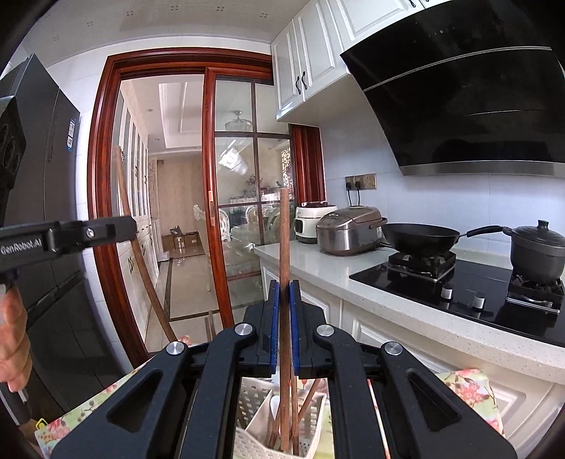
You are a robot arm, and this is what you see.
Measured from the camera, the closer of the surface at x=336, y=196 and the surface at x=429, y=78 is the surface at x=429, y=78.
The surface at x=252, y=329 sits 7.8 centimetres from the camera.
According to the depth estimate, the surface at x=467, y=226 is 70.6 centimetres from the camera.
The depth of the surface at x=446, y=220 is 80.2 centimetres.
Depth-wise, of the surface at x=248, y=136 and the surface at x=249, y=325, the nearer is the surface at x=249, y=325.
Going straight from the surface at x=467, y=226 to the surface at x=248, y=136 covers 144.9 centimetres.
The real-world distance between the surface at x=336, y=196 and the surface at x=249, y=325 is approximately 149.2 centimetres.
